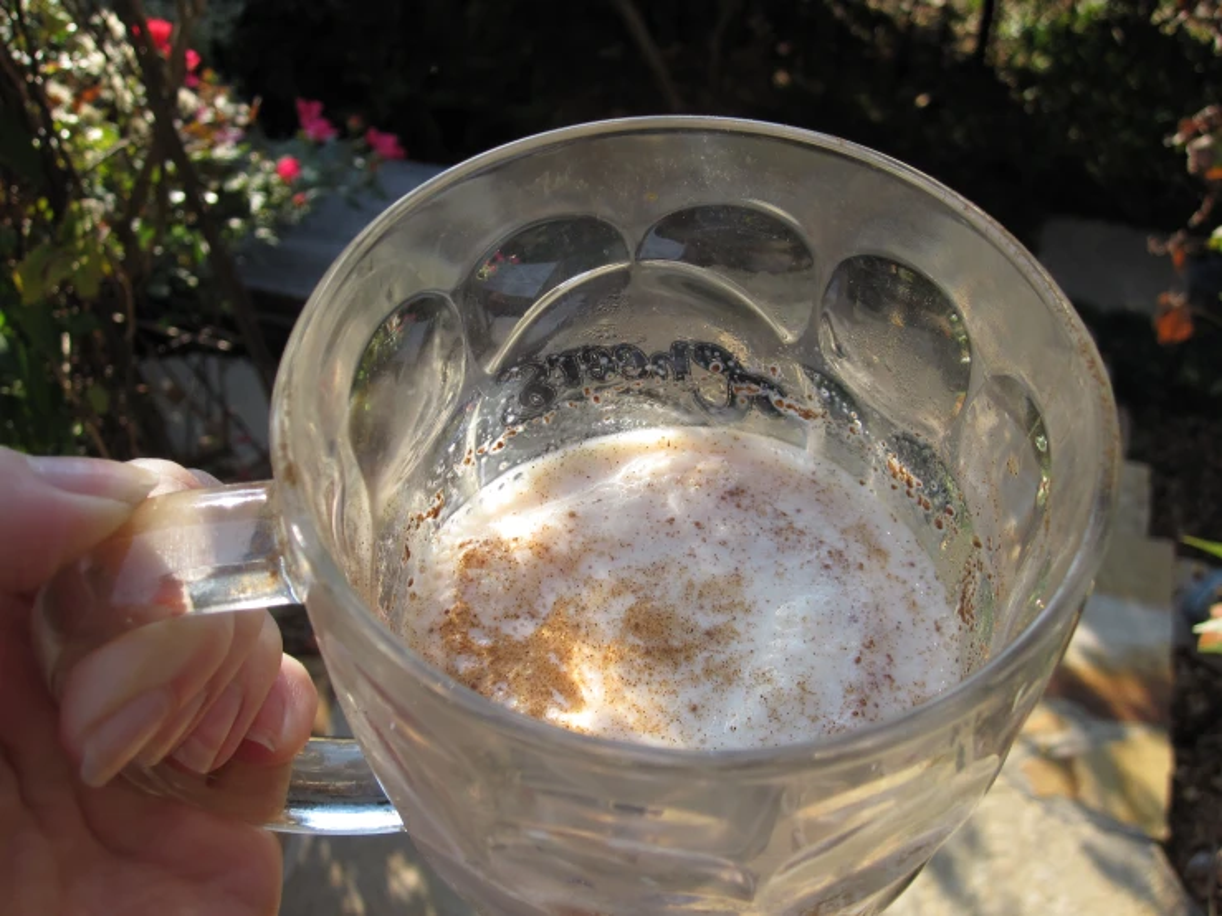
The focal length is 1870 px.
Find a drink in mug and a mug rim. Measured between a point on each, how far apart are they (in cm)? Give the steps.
Drink in mug: pixel (687, 596), depth ≈ 23.3 cm
Mug rim: pixel (543, 731), depth ≈ 17.9 cm
Offset across the image ≈ 1.8 cm
Depth offset = 23.3 − 17.9 = 5.4 cm
Distance = √(offset across the image² + depth offset²) = √(1.8² + 5.4²) = 5.7 cm
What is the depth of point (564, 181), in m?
0.239
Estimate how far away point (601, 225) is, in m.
0.247
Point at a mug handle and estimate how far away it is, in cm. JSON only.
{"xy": [207, 581], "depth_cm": 20.2}
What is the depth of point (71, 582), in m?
0.207
